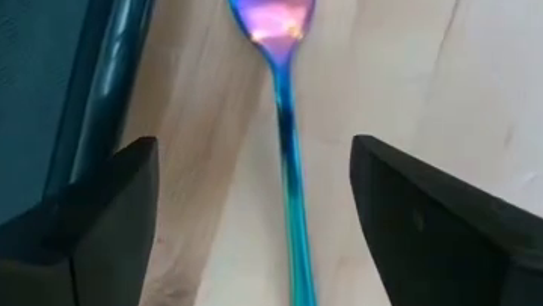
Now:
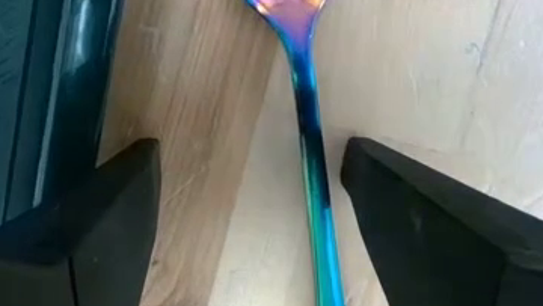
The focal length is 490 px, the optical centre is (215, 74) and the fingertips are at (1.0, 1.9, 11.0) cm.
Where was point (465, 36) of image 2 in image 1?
[416, 71]
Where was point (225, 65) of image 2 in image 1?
[225, 83]
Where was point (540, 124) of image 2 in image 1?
[480, 143]
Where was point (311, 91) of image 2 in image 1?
[290, 105]
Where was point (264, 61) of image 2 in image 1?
[256, 81]
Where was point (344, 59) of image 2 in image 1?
[318, 83]
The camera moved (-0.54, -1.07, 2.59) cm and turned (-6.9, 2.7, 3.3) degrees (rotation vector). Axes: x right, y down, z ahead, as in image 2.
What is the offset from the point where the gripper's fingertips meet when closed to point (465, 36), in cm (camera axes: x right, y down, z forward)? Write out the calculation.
Match in image 1: (416, 71)
Lens distortion: small
Without the rotation = (416, 71) rotated by (6.9, -2.7, -3.3) degrees = (389, 1)
Parallax in x = 389 - 465 = -76 px
Pixels from centre = 389 - 215 = 174 px
Depth = (focal length · move right - pixels from centre · move ahead) / parallax = (490 · (-0.54) - 174 · 2.59) / (-76) = (-264.6 - 450.66) / (-76) = -715.26 / (-76) = 9.4 cm
Right of the camera = (x - centre x) · depth / focal length = (465 - 215) · 9.4 / 490 = 4.8 cm
Down from the camera = (y - centre y) · depth / focal length = (36 - 74) · 9.4 / 490 = -0.7 cm
Offset = (right, down, depth) - fingertips = (4.8, -0.7, 9.4) - (1.0, 1.9, 11.0) = (3.8, -2.6, -1.6) cm
Would closing now pinch that exact spot? no
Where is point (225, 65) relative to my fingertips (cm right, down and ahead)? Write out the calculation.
Match in image 1: (225, 83)
Lens distortion: small
Without the rotation = (225, 83) rotated by (6.9, -2.7, -3.3) degrees = (201, 24)
Parallax in y = 24 - 65 = -41 px
Pixels from centre = 24 - 74 = -50 px
Depth = (focal length · move down - pixels from centre · move ahead) / parallax = (490 · (-1.07) - (-50) · 2.59) / (-41) = (-524.3 - (-129.5)) / (-41) = -394.8 / (-41) = 9.6 cm
Right of the camera = (x - centre x) · depth / focal length = (225 - 215) · 9.6 / 490 = 0.2 cm
Down from the camera = (y - centre y) · depth / focal length = (65 - 74) · 9.6 / 490 = -0.2 cm
Offset = (right, down, depth) - fingertips = (0.2, -0.2, 9.6) - (1.0, 1.9, 11.0) = (-0.8, -2.1, -1.4) cm
Would closing now pinch that exact spot? no
